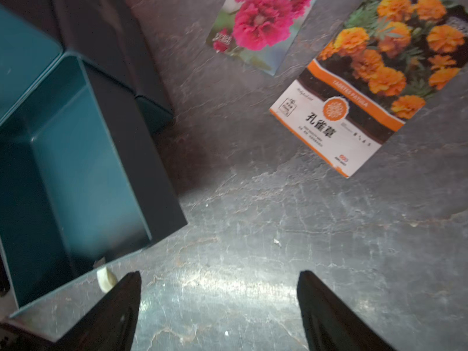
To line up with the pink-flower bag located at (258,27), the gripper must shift right.
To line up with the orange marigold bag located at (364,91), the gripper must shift right.
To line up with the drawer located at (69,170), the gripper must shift left.
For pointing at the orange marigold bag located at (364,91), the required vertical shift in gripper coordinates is up.
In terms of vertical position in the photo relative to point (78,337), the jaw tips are further up.
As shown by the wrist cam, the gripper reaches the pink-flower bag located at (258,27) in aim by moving up.
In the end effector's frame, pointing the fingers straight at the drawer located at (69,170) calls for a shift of 18.6 cm to the left and 2.1 cm down.
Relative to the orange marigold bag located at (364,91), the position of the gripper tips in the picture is lower.
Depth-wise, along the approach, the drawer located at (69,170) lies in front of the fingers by 15.8 cm.
